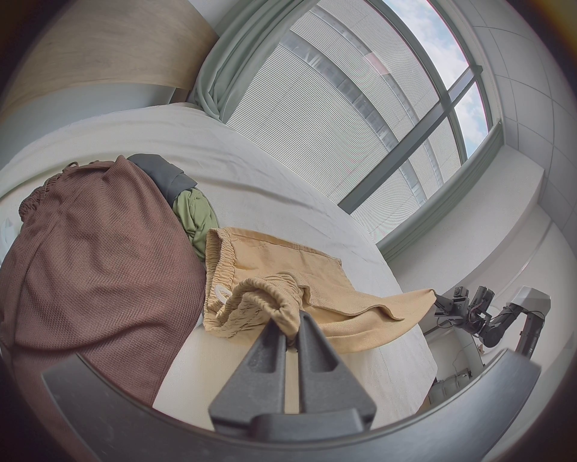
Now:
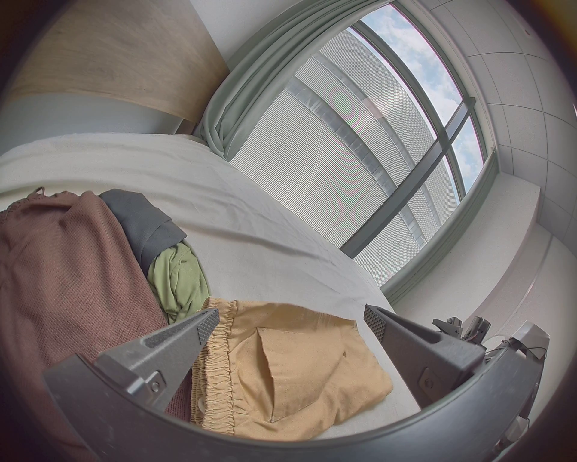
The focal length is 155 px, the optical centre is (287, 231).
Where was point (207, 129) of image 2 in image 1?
[201, 94]
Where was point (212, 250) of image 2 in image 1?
[217, 196]
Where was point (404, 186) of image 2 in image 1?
[405, 142]
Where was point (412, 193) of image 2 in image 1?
[413, 149]
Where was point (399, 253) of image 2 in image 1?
[396, 211]
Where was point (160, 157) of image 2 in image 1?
[162, 126]
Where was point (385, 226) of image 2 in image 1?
[382, 184]
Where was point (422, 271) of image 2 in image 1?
[419, 231]
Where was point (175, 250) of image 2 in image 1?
[190, 191]
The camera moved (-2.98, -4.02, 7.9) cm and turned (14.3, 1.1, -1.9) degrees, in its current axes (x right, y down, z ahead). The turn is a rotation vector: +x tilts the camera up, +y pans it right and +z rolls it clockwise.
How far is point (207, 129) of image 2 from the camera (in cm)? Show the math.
Match in image 1: (201, 94)
Lens distortion: too large to triangulate
Depth ≈ 74.6 cm
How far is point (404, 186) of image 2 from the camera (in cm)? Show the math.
Match in image 1: (405, 142)
Lens distortion: too large to triangulate
Depth ≈ 121.8 cm
